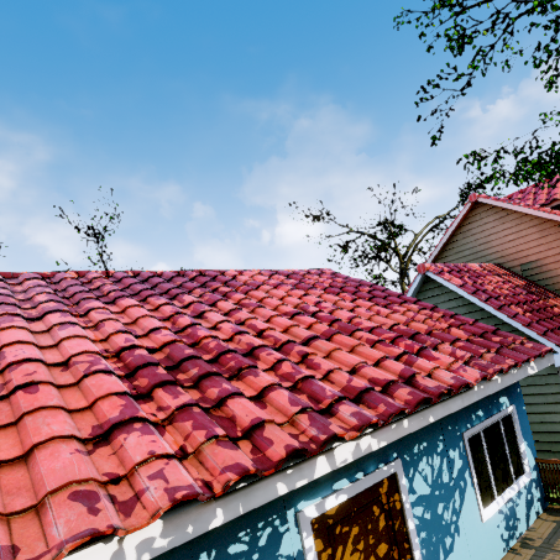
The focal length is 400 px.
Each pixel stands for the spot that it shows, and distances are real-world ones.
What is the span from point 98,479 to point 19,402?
129 cm

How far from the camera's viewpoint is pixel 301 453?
3.25 m

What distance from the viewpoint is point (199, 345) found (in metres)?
5.33

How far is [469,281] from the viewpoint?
460 inches

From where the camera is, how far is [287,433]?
143 inches

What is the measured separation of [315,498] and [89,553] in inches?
94.2

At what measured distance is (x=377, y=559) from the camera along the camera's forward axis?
4.30 m

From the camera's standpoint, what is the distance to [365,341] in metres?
6.25

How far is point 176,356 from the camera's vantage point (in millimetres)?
4780

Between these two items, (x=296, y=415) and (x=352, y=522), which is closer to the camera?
(x=296, y=415)

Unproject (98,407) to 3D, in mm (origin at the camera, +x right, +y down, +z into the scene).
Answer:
(-1633, 1175, 3618)

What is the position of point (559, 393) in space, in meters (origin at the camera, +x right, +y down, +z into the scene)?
(7.14, 2.92, 9.31)

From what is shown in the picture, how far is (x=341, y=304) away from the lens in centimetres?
813

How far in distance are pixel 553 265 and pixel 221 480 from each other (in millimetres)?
15155

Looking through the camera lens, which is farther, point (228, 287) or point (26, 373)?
point (228, 287)

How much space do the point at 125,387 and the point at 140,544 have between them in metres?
1.82

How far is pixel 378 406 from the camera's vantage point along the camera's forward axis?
166 inches

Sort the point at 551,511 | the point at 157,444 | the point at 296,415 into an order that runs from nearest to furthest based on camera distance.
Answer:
the point at 157,444
the point at 296,415
the point at 551,511

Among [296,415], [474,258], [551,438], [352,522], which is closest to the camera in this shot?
[296,415]

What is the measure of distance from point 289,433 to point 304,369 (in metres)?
1.46

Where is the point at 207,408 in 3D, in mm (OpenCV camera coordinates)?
(-713, 1296, 3878)

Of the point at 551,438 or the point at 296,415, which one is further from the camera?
the point at 551,438

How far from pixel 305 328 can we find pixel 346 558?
3388 millimetres
